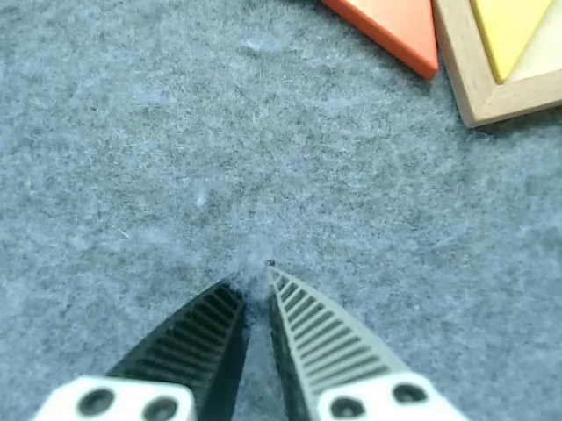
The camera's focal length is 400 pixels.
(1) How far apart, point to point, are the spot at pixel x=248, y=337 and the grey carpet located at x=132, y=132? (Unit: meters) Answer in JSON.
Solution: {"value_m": 0.082}
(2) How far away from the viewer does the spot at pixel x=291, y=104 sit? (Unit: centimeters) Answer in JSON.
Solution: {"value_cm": 13.7}
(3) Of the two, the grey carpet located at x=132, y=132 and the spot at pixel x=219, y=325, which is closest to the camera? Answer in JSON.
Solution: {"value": "spot at pixel x=219, y=325"}
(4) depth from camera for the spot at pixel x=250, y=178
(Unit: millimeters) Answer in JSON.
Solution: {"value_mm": 135}
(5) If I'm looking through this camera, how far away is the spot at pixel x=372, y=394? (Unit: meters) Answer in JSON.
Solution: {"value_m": 0.071}
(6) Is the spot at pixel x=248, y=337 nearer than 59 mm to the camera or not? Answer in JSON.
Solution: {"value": false}
